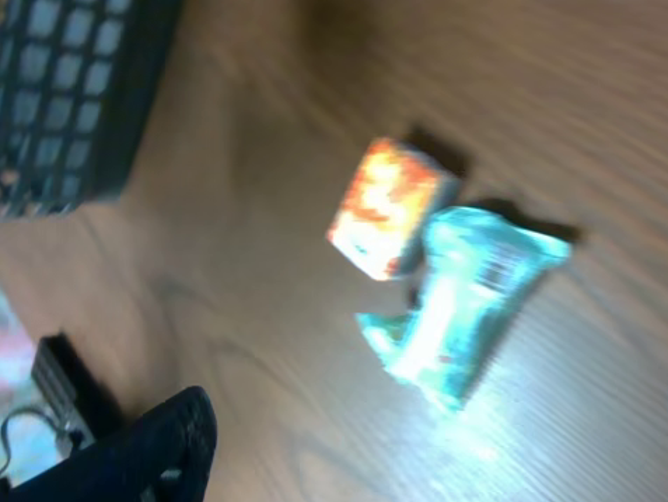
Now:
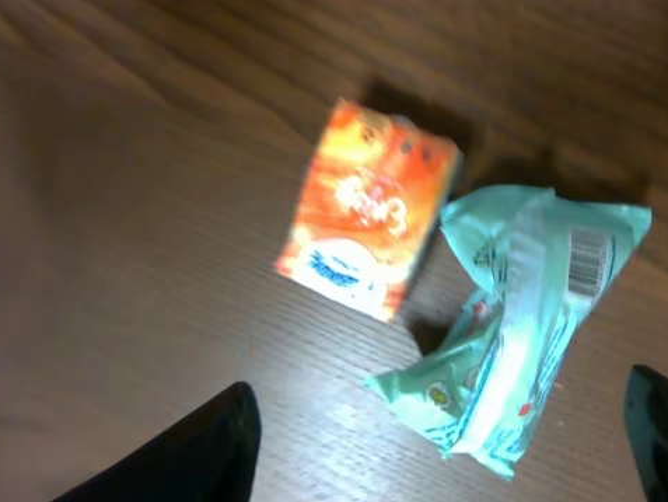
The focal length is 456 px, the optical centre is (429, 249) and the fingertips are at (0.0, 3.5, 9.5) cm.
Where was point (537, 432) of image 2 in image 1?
[471, 389]
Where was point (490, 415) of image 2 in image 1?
[417, 356]
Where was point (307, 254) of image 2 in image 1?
[342, 229]
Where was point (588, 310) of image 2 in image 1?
[502, 303]
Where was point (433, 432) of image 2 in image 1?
[385, 357]
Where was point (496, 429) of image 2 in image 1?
[424, 367]
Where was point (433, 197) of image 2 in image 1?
[420, 206]
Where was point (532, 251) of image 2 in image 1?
[463, 252]
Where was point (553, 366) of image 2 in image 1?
[469, 336]
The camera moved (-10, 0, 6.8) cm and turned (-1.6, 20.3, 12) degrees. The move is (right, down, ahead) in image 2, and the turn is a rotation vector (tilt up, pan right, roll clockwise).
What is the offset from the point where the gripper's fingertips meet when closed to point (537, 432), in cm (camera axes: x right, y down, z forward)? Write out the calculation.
In image 1: (471, 389)
Lens distortion: small
With the camera's turn undone = (471, 389) rotated by (1.6, -20.3, -12) degrees = (336, 383)
Parallax in x = 336 - 537 = -201 px
Pixels from centre = 336 - 429 = -93 px
Depth = (focal length × move right - pixels from centre × move ahead) / parallax = (456 × (-10) - (-93) × 6.8) / (-201) = (-4560 - (-632.4)) / (-201) = -3927.6 / (-201) = 19.5 cm
Right of the camera = (x - centre x) × depth / focal length = (537 - 429) × 19.5 / 456 = 4.6 cm
Down from the camera = (y - centre y) × depth / focal length = (432 - 249) × 19.5 / 456 = 7.8 cm
From the fingertips = (right, down, depth) - fingertips = (4.6, 7.8, 19.5) - (0.0, 3.5, 9.5) = (4.6, 4.3, 10.0) cm
Between the fingers? no
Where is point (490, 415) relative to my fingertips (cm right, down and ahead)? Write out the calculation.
In image 1: (417, 356)
Lens distortion: small
With the camera's turn undone = (417, 356) rotated by (1.6, -20.3, -12) degrees = (272, 367)
Parallax in x = 272 - 490 = -218 px
Pixels from centre = 272 - 429 = -157 px
Depth = (focal length × move right - pixels from centre × move ahead) / parallax = (456 × (-10) - (-157) × 6.8) / (-218) = (-4560 - (-1067.6)) / (-218) = -3492.4 / (-218) = 16.0 cm
Right of the camera = (x - centre x) × depth / focal length = (490 - 429) × 16.0 / 456 = 2.1 cm
Down from the camera = (y - centre y) × depth / focal length = (415 - 249) × 16.0 / 456 = 5.8 cm
From the fingertips = (right, down, depth) - fingertips = (2.1, 5.8, 16.0) - (0.0, 3.5, 9.5) = (2.1, 2.3, 6.5) cm
Between the fingers? no
